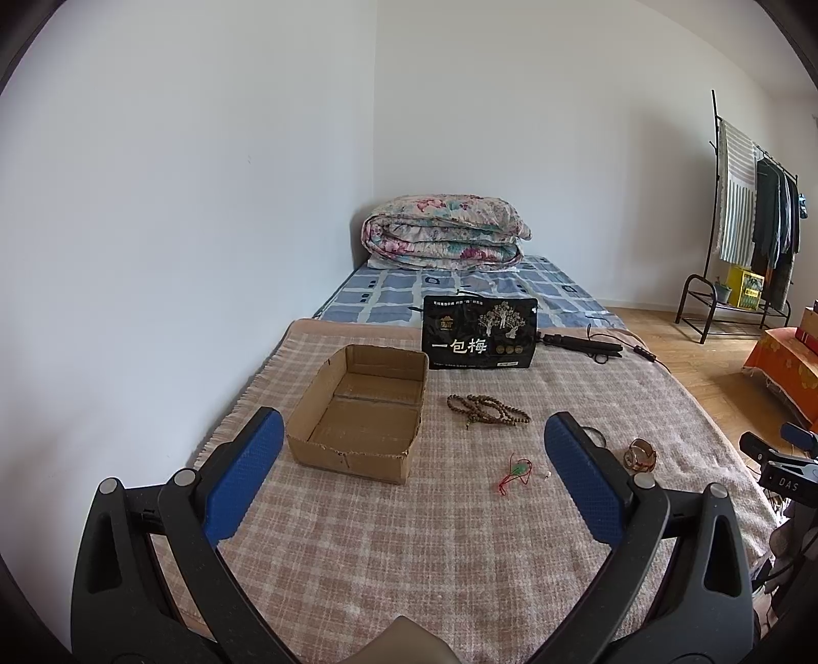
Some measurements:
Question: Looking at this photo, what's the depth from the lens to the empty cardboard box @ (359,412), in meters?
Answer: About 0.507 m

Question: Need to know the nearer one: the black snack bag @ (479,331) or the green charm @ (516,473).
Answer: The green charm

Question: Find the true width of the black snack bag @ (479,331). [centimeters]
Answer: About 15.1 cm

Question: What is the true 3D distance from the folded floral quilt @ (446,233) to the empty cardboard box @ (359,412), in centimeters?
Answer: About 101.2 cm

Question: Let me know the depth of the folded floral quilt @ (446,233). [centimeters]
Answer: About 133.0 cm

